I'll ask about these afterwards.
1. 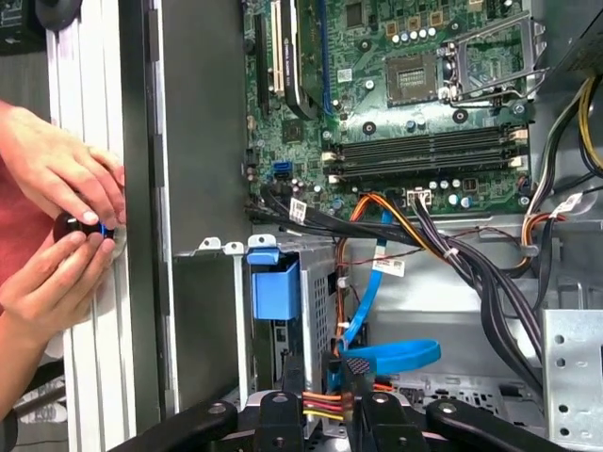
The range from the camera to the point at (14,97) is 173.0 centimeters.
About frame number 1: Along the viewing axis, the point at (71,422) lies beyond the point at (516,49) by 18.3 centimeters.
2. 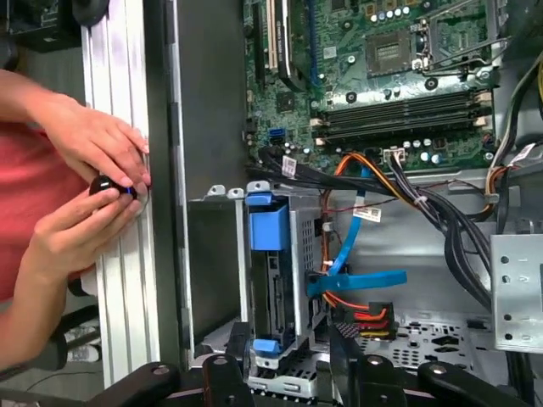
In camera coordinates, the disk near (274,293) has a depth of 23.7 centimeters.
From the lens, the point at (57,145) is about 46.9 centimeters away.
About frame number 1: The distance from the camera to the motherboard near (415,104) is 32.0 centimeters.
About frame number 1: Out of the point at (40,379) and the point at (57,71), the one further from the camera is the point at (40,379).
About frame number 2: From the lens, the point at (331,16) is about 35.4 centimeters away.
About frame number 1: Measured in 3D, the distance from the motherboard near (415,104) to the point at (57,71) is 46.3 centimeters.
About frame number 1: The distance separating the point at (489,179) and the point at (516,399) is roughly 17.6 centimeters.
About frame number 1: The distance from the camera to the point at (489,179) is 30.1 centimeters.
